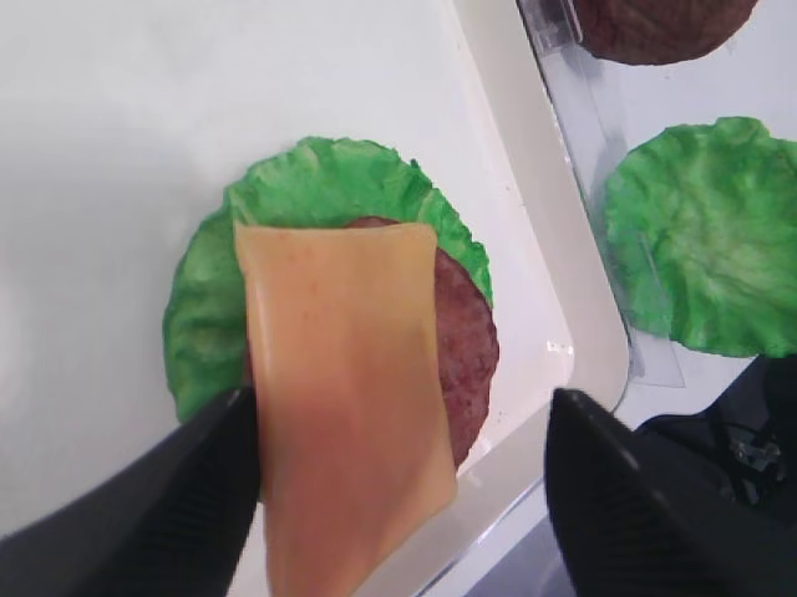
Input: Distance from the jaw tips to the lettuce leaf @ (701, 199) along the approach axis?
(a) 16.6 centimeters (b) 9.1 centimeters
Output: (a)
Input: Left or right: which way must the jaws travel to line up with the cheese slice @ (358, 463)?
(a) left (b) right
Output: (a)
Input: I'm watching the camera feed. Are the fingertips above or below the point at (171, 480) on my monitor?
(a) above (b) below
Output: (a)
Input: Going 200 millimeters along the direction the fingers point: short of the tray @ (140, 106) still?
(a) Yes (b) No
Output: (b)
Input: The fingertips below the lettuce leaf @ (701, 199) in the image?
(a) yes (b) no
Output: (a)
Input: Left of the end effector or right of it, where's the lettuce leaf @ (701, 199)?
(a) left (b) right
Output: (b)
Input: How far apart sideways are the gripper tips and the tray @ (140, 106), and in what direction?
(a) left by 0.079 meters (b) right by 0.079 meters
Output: (a)
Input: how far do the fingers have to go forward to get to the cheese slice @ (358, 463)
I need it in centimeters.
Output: 0.9 centimeters
